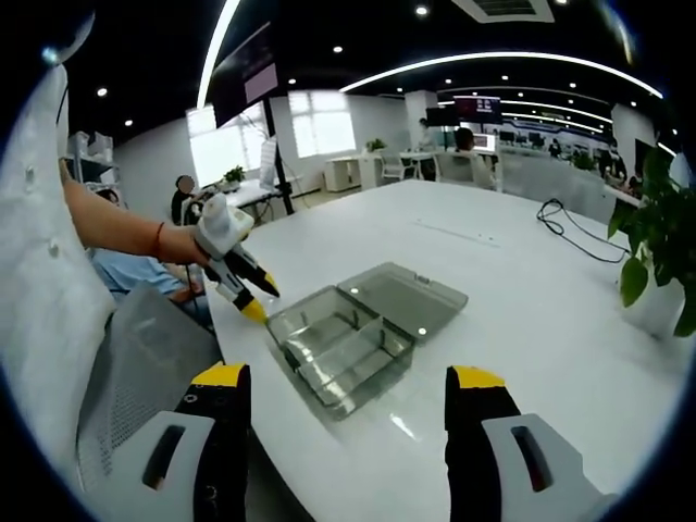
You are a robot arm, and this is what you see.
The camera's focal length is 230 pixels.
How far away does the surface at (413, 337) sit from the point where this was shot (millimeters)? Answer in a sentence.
The surface at (413, 337) appears at a camera distance of 227 mm.
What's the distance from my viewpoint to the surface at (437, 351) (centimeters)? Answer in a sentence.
The estimated depth of the surface at (437, 351) from the camera is 25.4 cm.
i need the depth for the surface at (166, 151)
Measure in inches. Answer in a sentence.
Along the camera's viewing axis, the surface at (166, 151) is 123.4 in out.
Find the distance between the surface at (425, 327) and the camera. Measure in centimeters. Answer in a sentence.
The surface at (425, 327) appears at a camera distance of 25.9 cm.
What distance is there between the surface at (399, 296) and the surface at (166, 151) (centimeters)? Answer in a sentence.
The estimated distance from the surface at (166, 151) to the surface at (399, 296) is 524.4 cm.
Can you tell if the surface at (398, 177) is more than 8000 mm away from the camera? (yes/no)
No.
